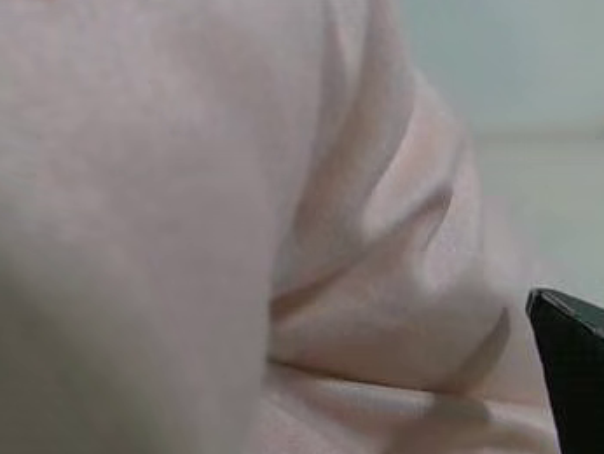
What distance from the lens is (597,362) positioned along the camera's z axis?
0.306ft

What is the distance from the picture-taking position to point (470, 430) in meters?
0.121

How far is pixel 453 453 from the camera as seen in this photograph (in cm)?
12.1

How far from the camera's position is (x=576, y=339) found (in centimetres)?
9.9

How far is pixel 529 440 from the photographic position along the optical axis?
4.76 inches

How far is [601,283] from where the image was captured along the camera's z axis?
760 millimetres

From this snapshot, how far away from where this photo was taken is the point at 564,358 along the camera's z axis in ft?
0.331
